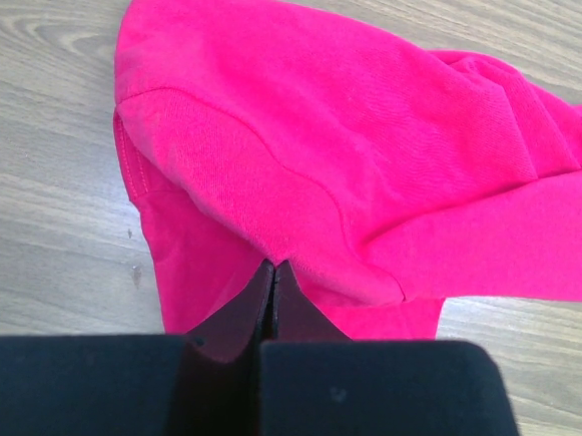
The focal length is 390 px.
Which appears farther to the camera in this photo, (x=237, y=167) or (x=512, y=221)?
(x=512, y=221)

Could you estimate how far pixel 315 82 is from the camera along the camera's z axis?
0.25 metres

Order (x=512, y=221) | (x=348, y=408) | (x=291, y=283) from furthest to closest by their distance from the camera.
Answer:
1. (x=512, y=221)
2. (x=291, y=283)
3. (x=348, y=408)

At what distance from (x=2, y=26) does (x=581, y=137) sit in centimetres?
39.0

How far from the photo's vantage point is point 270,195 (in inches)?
8.70

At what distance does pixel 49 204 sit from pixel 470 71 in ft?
0.92

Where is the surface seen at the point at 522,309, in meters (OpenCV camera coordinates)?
(0.172, 0.068, 0.287)

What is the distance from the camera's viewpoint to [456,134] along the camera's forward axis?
0.866 feet

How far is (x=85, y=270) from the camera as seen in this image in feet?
0.76

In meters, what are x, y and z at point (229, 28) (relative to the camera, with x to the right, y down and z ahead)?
(-0.037, -0.116, 0.239)

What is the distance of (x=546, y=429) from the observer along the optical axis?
28.5 centimetres

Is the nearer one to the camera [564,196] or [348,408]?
[348,408]

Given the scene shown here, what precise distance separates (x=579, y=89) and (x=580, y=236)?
0.12 meters

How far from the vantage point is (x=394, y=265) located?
0.25 metres

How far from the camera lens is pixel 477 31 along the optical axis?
0.29m

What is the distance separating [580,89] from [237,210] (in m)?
0.30

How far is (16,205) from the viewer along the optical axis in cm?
22.6

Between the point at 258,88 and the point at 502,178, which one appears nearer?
the point at 258,88

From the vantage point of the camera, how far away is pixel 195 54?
23.1 cm

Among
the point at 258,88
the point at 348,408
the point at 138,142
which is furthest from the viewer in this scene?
the point at 258,88

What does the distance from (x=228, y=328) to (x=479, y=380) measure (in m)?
0.06

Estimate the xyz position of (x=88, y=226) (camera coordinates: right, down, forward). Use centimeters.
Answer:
(-12.1, 0.5, 23.3)

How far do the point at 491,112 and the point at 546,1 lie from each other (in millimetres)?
137
